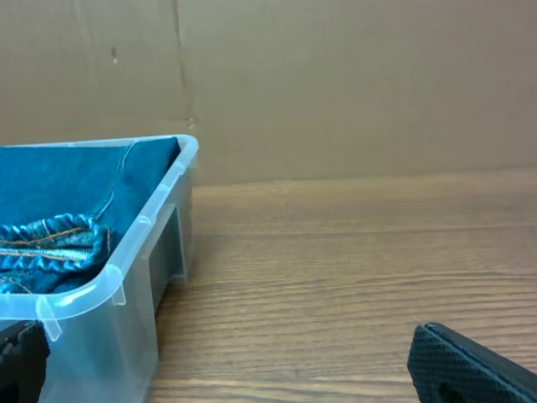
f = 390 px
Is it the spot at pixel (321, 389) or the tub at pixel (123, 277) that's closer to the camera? That's the tub at pixel (123, 277).
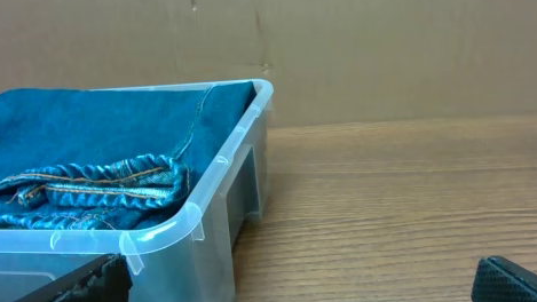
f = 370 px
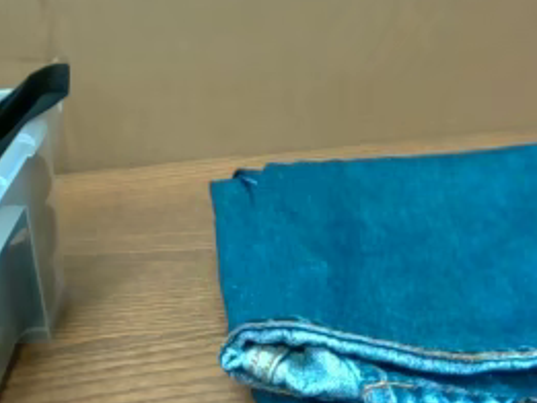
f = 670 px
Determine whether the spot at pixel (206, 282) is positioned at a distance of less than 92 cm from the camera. yep
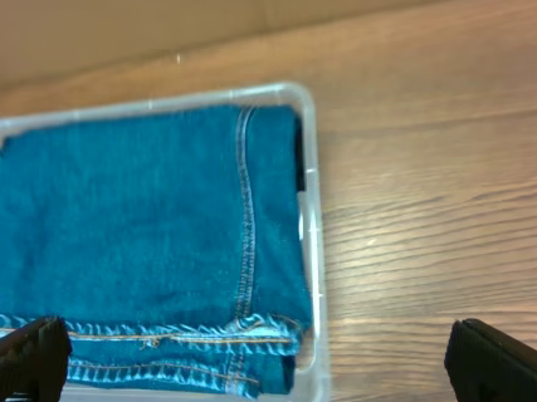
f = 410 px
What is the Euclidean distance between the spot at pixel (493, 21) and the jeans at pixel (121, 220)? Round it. About 49 cm.
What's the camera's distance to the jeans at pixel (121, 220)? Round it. The depth is 37 cm.
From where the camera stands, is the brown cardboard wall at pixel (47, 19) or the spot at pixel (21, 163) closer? The spot at pixel (21, 163), by the look of it.
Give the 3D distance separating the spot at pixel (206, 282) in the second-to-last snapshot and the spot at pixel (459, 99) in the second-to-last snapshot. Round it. 34 cm
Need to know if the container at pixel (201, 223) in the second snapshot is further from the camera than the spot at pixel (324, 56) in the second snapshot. nope
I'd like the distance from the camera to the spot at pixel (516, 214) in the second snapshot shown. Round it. It's 36 cm away.
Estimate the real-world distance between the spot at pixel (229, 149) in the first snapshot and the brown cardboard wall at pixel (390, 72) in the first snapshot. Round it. Roughly 26 cm.
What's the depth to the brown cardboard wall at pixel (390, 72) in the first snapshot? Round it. About 59 cm from the camera.
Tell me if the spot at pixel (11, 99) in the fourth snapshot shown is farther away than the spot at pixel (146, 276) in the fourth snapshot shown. yep
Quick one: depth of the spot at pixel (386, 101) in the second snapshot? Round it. Estimated at 61 cm.
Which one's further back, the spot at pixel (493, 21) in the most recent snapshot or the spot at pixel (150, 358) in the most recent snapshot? I'd go with the spot at pixel (493, 21) in the most recent snapshot.
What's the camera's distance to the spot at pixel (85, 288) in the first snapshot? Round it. Maybe 19 cm.
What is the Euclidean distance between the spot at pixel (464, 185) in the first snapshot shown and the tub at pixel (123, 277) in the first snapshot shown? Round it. Somewhere around 53 cm.
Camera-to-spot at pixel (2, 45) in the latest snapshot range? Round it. Around 52 cm.
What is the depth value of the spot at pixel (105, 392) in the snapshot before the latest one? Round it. 37 cm, roughly.
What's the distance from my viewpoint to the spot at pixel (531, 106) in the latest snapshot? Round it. 46 cm.
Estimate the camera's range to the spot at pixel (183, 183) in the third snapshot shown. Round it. I'd say 60 cm.
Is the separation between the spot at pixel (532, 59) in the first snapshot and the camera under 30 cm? nope
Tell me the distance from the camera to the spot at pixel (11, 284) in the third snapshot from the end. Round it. It's roughly 24 cm from the lens.
